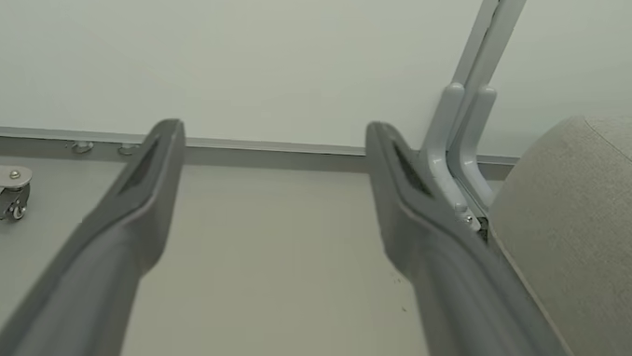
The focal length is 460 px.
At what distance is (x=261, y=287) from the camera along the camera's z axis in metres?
0.710

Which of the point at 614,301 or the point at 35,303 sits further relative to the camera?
the point at 614,301

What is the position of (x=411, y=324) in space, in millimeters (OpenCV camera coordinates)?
(138, 211, 721)

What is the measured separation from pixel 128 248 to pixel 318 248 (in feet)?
2.379

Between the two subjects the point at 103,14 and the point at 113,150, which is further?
the point at 113,150

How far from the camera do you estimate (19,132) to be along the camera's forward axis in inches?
29.05

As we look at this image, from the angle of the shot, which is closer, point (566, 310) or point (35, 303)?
point (35, 303)

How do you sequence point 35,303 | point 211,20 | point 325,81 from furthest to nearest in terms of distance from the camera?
point 325,81 > point 211,20 > point 35,303

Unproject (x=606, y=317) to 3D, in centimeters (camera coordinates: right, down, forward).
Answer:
(31.4, 14.9, 54.8)

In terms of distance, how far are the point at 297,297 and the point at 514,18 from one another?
0.594m

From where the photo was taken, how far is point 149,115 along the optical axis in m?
0.766

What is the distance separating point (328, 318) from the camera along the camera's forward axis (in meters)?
0.698

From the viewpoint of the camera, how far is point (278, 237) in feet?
2.595

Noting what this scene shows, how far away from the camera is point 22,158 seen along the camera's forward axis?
789mm

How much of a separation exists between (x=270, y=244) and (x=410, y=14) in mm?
449

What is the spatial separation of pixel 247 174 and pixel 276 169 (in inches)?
2.51

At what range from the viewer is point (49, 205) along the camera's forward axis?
2.388 feet

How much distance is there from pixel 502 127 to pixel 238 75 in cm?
54.8

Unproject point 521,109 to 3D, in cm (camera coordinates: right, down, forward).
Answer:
(40.5, -13.8, 93.5)

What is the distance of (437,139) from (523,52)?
8.61 inches

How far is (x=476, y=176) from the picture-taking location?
36.10 inches

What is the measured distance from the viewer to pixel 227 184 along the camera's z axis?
0.860 metres

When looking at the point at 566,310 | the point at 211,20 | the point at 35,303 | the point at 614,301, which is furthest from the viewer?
the point at 211,20
